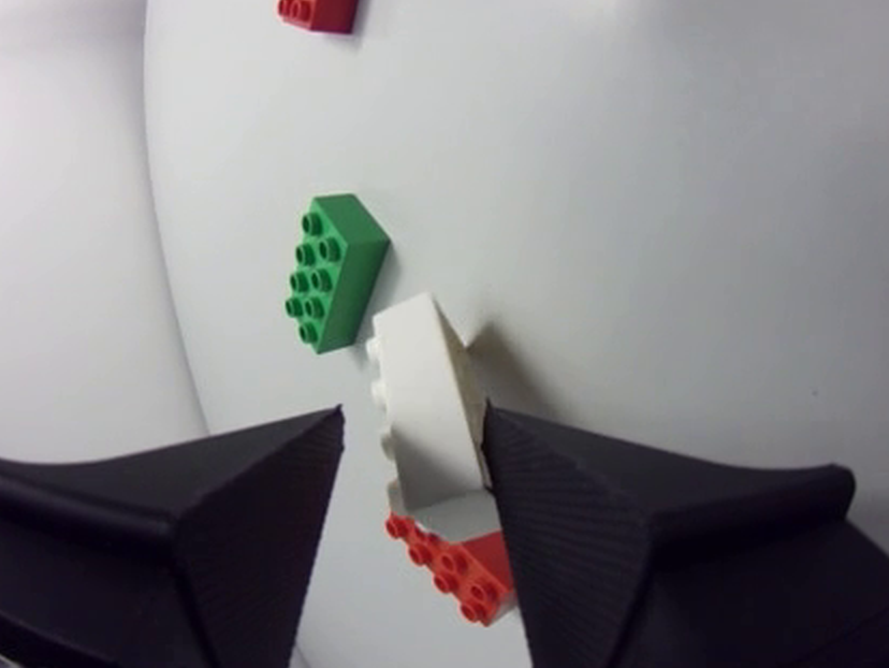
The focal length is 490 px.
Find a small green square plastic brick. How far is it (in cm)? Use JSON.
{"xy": [342, 248], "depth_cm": 17.6}
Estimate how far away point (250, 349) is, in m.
0.358
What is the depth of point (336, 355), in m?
0.238
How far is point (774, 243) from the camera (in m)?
0.077
